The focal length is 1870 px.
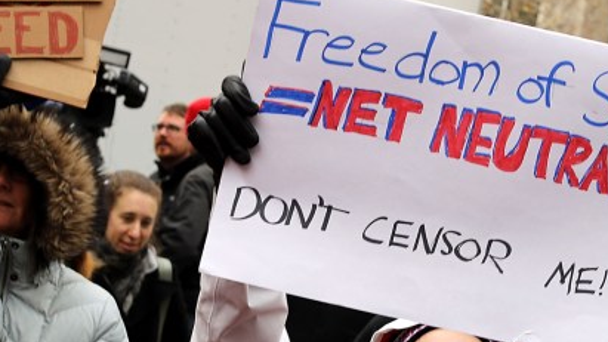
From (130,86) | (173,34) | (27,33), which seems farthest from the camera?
(173,34)

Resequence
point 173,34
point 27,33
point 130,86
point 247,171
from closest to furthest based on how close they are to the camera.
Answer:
point 247,171 < point 27,33 < point 130,86 < point 173,34

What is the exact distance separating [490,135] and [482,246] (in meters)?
0.23

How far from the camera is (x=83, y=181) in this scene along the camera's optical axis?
17.4 ft

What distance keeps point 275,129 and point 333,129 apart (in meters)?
0.12

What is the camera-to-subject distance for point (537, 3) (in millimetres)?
32803

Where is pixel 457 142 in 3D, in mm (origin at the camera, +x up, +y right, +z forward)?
(57, 311, 3777)

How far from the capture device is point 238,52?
44.0 ft

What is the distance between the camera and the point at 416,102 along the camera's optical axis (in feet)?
12.4

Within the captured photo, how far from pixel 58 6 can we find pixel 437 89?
1430 millimetres

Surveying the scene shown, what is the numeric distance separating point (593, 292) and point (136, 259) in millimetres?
5312

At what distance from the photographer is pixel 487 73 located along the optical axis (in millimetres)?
3791

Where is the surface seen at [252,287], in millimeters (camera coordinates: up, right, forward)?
(-227, -100, 3634)

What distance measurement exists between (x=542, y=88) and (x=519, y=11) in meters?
29.6

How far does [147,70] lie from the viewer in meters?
13.6

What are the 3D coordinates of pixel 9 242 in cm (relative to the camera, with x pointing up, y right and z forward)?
(-20, -82, 526)

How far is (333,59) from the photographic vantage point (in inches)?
148

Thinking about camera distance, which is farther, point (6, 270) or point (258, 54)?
point (6, 270)

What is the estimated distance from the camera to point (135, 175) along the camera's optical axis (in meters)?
8.70

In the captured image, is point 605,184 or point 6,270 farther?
point 6,270

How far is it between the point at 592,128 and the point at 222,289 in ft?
2.69

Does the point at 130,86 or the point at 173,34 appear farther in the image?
the point at 173,34

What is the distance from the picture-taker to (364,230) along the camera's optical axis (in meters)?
3.70
